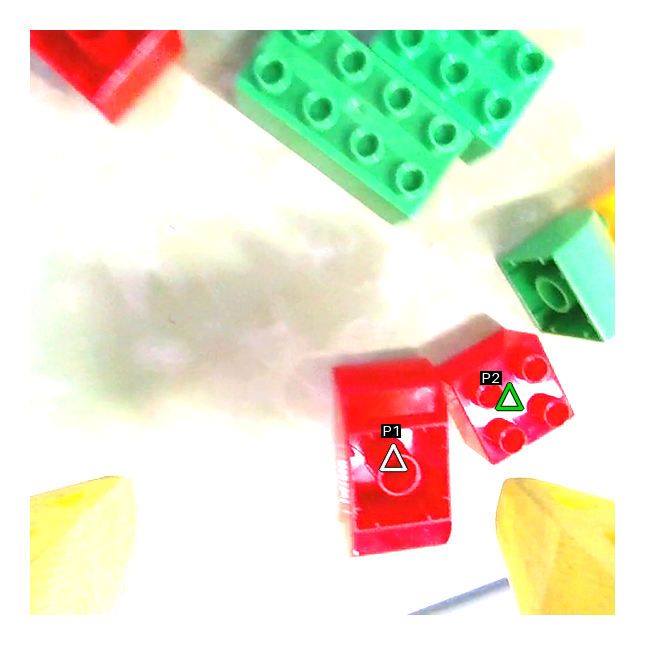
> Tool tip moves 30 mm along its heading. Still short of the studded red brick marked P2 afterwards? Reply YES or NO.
YES
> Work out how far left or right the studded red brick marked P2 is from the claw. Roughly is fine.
Right by 61 mm
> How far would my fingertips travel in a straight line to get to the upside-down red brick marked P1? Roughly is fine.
53 mm
